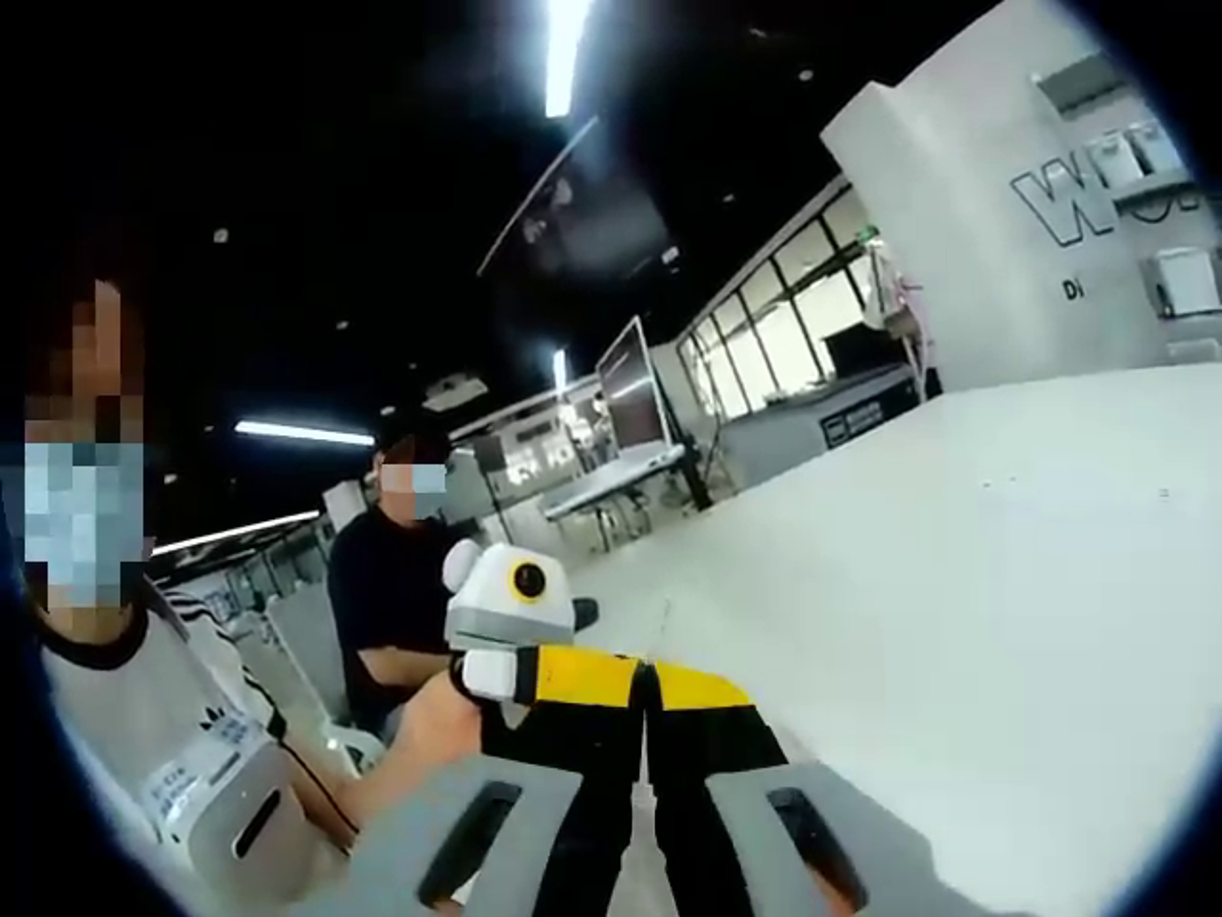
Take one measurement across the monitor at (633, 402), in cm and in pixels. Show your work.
Real span ≈ 22.3 cm
Endpoints: (616, 338), (645, 443)
Span in pixels = √((645 - 616)² + (443 - 338)²) = 109 px
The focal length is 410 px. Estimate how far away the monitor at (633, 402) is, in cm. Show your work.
Distance = focal length · real span / span in pixels = 410 · 22.3 / 109 = 83.9 cm
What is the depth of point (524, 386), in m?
5.29
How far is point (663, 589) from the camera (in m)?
0.49
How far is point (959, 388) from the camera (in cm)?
203.6
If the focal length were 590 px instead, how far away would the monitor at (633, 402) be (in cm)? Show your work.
Distance = focal length · real span / span in pixels = 590 · 22.3 / 109 = 120.7 cm
